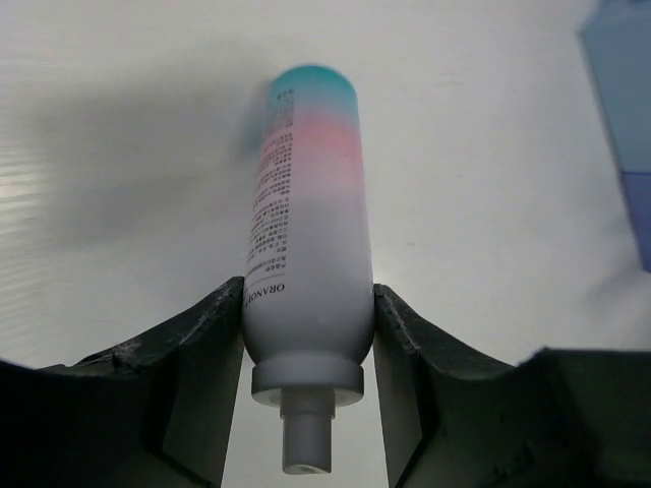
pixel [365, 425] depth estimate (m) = 0.287
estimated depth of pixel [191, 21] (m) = 0.183
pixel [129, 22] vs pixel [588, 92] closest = pixel [129, 22]
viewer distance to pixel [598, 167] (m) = 0.399
